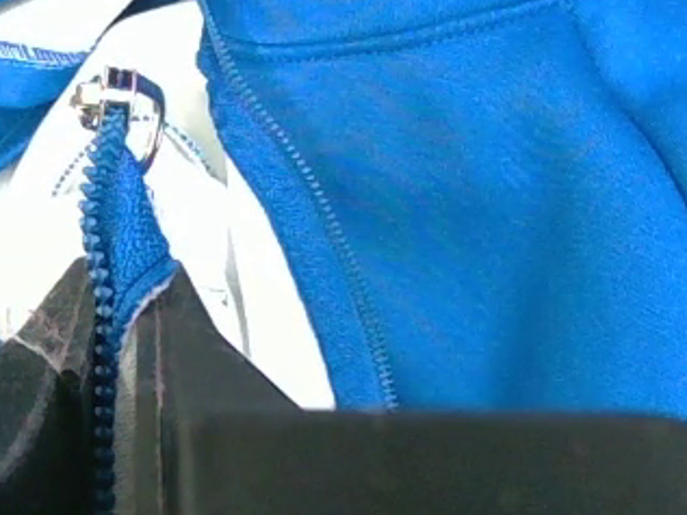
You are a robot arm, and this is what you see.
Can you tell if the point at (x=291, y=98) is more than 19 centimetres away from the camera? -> Yes.
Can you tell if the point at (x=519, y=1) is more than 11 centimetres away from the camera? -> Yes.
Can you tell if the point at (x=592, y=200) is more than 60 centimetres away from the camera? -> No.
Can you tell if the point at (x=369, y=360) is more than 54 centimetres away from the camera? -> No.
